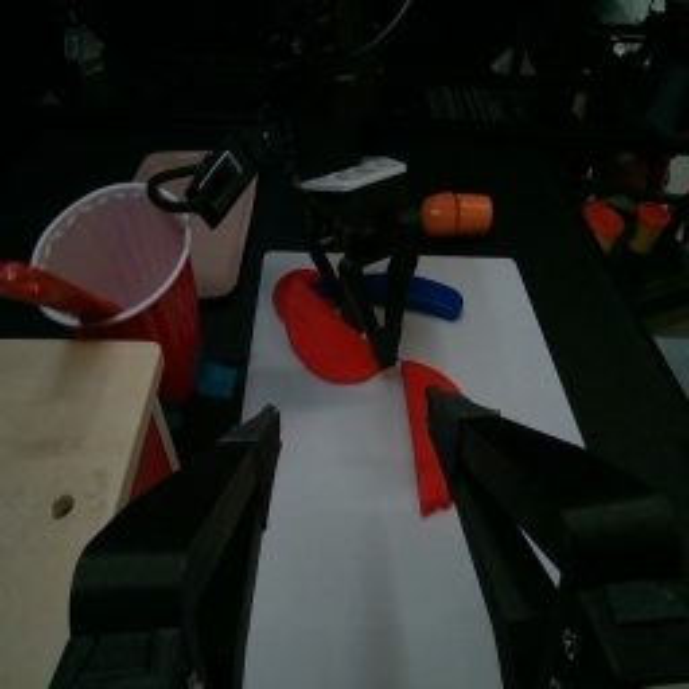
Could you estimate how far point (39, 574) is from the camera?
172 mm

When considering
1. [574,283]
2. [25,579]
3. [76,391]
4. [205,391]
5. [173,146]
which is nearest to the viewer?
[25,579]

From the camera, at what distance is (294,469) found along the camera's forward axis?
1.092ft

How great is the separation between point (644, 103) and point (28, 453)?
822 millimetres

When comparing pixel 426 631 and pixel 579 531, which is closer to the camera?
pixel 579 531

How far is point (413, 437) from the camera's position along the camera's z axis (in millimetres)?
339

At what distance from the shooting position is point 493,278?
0.463 metres

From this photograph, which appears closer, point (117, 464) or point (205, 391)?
point (117, 464)

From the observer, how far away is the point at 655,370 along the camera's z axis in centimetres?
40.7

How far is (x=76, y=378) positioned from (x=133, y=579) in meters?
0.187

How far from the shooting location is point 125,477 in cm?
19.8

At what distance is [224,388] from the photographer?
14.63 inches

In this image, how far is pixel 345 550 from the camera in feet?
0.988

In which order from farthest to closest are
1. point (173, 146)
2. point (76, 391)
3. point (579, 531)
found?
1. point (173, 146)
2. point (76, 391)
3. point (579, 531)

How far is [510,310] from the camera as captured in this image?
1.438ft

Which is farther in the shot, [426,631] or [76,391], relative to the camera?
[426,631]

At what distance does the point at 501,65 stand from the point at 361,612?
2.518ft

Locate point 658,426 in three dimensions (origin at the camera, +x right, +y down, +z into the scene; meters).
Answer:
(0.278, 0.053, 0.371)

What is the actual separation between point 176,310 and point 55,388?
0.091m

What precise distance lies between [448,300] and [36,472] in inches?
13.61

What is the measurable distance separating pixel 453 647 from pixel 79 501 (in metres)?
0.227

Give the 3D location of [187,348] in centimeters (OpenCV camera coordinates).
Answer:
(-12.2, 0.1, 32.3)

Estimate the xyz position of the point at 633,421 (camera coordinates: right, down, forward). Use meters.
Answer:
(0.258, 0.049, 0.374)
